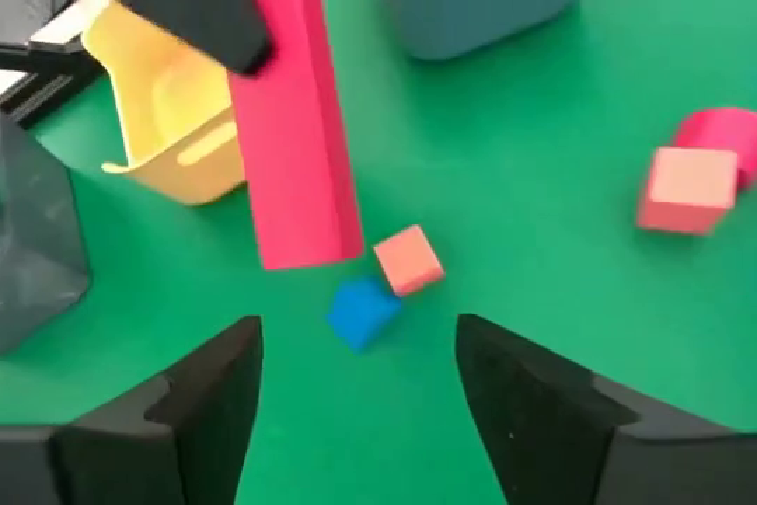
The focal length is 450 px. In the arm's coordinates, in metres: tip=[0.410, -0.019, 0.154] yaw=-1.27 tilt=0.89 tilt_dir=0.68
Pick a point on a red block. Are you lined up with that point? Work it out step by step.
Red block: at (290, 132)
Spot straight below the gripper: (456, 405)
Gap right in the picture: about -0.007 m
Gap up in the picture: about 0.045 m
Picture right, in the arm's axes = (cos(yaw), sin(yaw)) = (cos(-1.27), sin(-1.27)) = (0.296, -0.955)
Picture up, in the arm's axes = (-sin(yaw), cos(yaw)) = (0.955, 0.296)
Move = gap right * picture right + gap up * picture up = -0.007 * (0.296, -0.955) + 0.045 * (0.955, 0.296) = (0.041, 0.020) m
Target = tip + move = (0.410, -0.019) + (0.041, 0.020) = (0.451, 0.001) m
Distance to move = sqrt(0.041^2 + 0.020^2) = 0.046 m
Lined up (within 0.02 m)? 0.046 >= 0.02, so no
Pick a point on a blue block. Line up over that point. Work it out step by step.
Blue block: at (365, 307)
Spot straight below the gripper: (456, 405)
Gap right in the picture: about -0.041 m
Gap up in the picture: about 0.054 m
Picture right, in the arm's axes = (cos(yaw), sin(yaw)) = (cos(-1.27), sin(-1.27)) = (0.296, -0.955)
Picture up, in the arm's axes = (-sin(yaw), cos(yaw)) = (0.955, 0.296)
Move = gap right * picture right + gap up * picture up = -0.041 * (0.296, -0.955) + 0.054 * (0.955, 0.296) = (0.039, 0.055) m
Target = tip + move = (0.410, -0.019) + (0.039, 0.055) = (0.449, 0.036) m
Distance to move = sqrt(0.039^2 + 0.055^2) = 0.067 m
Lined up already (within 0.02 m)? 0.067 >= 0.02, so no
